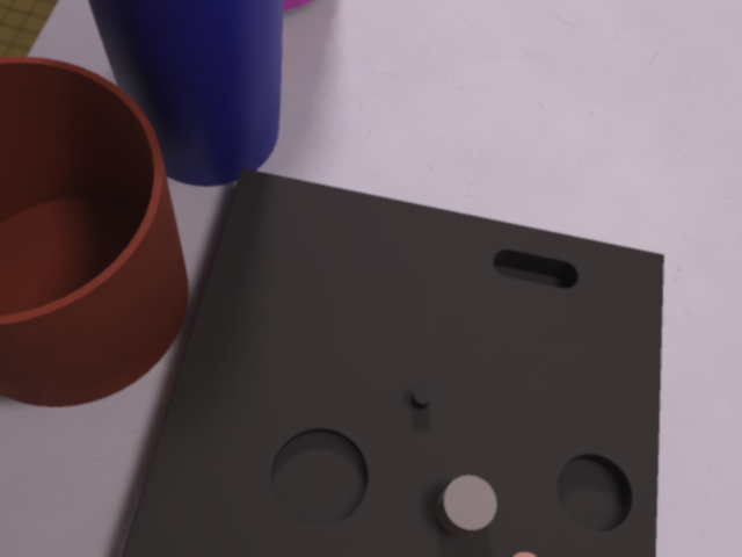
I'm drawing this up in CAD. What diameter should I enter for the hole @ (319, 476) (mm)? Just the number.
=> 31
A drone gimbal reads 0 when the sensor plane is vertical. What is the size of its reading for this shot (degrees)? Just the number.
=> 64
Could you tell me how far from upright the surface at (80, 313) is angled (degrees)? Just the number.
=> 1
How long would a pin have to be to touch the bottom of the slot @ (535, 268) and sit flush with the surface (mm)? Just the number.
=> 14
